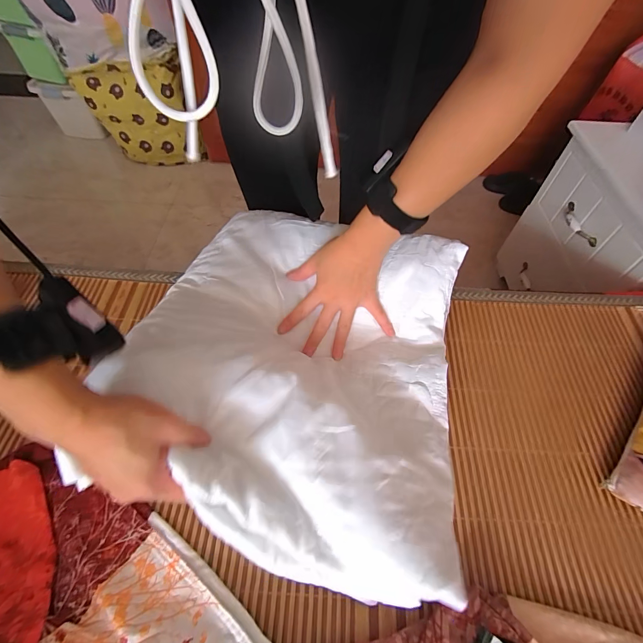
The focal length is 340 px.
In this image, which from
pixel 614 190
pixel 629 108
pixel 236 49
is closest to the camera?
pixel 236 49

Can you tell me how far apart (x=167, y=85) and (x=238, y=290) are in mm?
1246

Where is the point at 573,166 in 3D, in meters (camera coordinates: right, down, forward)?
(0.608, -0.373, 0.828)

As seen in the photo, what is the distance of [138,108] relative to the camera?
1.288m

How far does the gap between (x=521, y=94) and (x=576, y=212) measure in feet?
2.399

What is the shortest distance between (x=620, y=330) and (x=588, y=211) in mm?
345

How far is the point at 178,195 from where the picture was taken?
139.6 cm

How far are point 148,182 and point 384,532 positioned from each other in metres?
1.582

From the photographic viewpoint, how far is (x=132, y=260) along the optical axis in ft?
3.808

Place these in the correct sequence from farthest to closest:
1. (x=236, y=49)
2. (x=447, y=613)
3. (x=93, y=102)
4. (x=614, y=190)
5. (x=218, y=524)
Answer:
1. (x=93, y=102)
2. (x=614, y=190)
3. (x=236, y=49)
4. (x=447, y=613)
5. (x=218, y=524)

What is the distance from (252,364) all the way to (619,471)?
44.5cm

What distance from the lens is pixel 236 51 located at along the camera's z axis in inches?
16.03

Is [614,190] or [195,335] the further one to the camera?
[614,190]

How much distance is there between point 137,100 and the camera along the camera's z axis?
126.6 cm

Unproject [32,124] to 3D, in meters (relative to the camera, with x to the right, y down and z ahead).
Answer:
(-1.262, -0.863, 1.499)

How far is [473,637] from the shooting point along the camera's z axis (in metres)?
0.308

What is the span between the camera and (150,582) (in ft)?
1.135

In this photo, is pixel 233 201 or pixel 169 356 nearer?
pixel 169 356

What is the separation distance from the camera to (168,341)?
36.3cm

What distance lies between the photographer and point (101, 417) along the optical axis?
9.15 inches

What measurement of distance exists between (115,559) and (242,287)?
32.6 centimetres

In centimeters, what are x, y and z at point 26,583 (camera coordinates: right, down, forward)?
(-28.6, 25.4, 33.2)

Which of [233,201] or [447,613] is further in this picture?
[233,201]
